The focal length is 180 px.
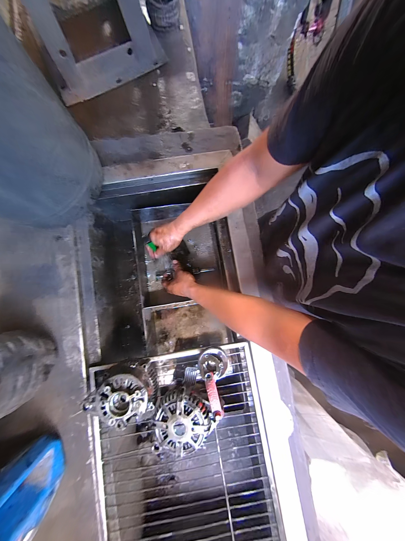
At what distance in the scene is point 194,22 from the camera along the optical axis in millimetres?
869

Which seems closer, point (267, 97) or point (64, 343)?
point (64, 343)

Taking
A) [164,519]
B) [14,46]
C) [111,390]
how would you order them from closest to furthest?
[14,46] → [111,390] → [164,519]

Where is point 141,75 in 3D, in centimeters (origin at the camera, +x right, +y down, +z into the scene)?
(-23.6, -75.1, 70.0)

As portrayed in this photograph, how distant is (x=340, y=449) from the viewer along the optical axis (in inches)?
26.90

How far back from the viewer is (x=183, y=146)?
535mm

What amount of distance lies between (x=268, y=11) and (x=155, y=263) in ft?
4.38

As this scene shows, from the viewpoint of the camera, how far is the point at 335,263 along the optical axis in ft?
0.81

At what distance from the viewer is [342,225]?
22.8 cm

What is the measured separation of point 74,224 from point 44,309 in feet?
0.79

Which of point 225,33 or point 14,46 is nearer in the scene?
point 14,46

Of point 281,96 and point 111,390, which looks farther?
point 281,96

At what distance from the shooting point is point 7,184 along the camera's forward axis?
31.3 centimetres

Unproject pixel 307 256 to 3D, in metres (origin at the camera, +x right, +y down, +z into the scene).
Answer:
(0.176, -0.024, 0.305)

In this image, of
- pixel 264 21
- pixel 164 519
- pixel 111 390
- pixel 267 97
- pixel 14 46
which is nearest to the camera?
pixel 14 46

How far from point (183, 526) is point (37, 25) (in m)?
1.41

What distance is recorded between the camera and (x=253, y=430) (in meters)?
0.47

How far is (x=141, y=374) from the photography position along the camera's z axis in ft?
1.43

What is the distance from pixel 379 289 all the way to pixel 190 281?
1.332 feet

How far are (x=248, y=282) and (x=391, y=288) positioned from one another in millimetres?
320

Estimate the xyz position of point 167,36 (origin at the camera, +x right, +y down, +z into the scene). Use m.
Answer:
(-0.137, -0.907, 0.704)

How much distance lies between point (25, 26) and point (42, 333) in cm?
117.3

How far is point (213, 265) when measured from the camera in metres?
0.66
